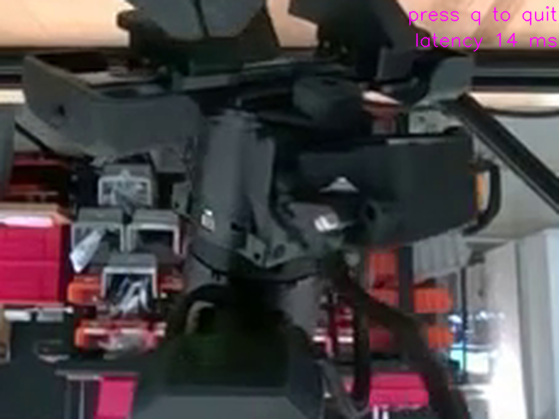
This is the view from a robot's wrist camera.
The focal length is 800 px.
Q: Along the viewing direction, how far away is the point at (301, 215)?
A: Its depth is about 10.5 inches.
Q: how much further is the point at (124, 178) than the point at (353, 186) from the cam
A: It's 77.2 inches deeper.
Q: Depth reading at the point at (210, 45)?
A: Depth: 10.2 inches.
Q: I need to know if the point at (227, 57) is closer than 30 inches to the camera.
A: yes
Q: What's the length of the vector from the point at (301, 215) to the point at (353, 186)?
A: Roughly 0.8 inches.
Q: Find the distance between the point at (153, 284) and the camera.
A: Its depth is about 87.2 inches.
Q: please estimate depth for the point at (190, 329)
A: Roughly 11.1 inches.
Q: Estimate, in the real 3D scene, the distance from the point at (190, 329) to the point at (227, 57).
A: It comes to 3.8 inches.
